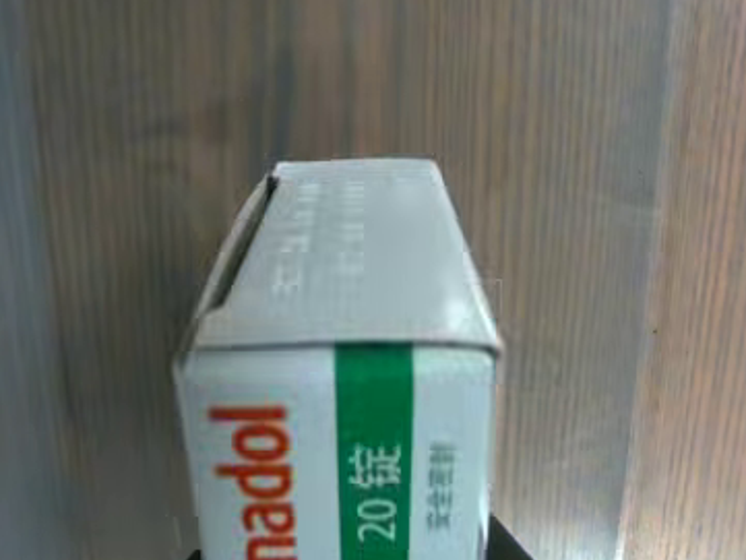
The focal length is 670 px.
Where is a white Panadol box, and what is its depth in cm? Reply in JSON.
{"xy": [337, 364], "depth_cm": 5.2}
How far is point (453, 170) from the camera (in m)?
0.123
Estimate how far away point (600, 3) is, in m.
0.118
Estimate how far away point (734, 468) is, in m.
0.145
